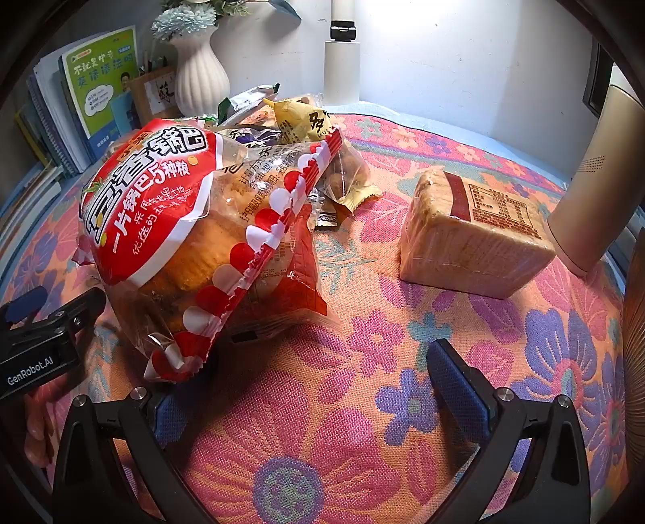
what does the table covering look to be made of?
woven fabric
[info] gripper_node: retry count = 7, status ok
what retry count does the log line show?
7 retries
Could you check if the white lamp post @ (342,61) is closer to the camera than 40 cm?
yes
Please report the distance between the lens and the big red crisp bag @ (194,226).
~6.0 cm
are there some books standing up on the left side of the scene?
yes, a row of books and papers stands at the left.
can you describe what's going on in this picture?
a table with a bright floral cloth holds a red and clear snack bag, a few smaller wrapped packets and a block-shaped wrapped package. black gripper jaws reach in from the bottom of the view. behind the table there's a pale wall, a white vase with flowers and some books.
How far do you reckon the white lamp post @ (342,61) is from the big red crisp bag @ (194,226)?
~30.1 cm
Range to the spot at pixel (213,102)?
~29.7 cm
